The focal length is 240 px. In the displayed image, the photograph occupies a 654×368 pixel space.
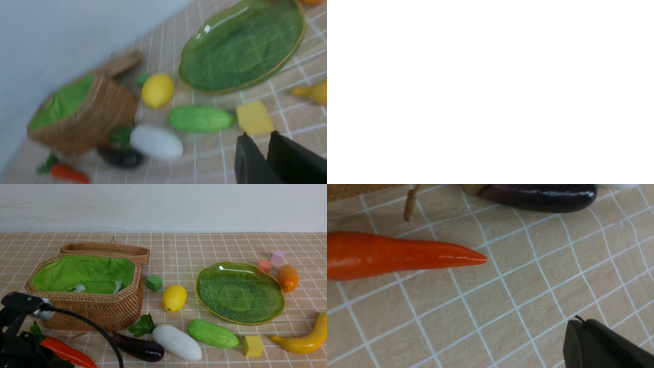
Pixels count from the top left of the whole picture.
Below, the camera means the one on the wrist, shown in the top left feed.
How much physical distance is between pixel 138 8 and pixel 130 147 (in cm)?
51.4

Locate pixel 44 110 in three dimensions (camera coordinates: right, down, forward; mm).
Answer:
(-283, 45, 565)

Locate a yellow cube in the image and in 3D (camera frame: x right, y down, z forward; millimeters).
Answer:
(253,117), at (127, 37, 331)

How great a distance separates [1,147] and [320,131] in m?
1.021

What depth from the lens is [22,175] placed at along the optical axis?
26.63 inches

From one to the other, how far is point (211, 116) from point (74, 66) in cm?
67.7

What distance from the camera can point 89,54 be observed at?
860 mm

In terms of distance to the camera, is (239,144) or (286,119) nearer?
(239,144)

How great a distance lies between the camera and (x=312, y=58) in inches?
13.77

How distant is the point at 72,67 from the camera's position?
0.882 metres

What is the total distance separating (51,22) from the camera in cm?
76.2

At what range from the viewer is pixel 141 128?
430 millimetres

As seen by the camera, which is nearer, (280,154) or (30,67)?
(280,154)

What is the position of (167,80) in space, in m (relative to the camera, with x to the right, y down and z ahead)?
(0.008, -0.023, 0.485)

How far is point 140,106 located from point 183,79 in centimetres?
12.8

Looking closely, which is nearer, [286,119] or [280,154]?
[280,154]

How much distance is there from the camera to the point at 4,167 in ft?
2.570

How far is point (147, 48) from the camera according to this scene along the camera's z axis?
26.55 inches
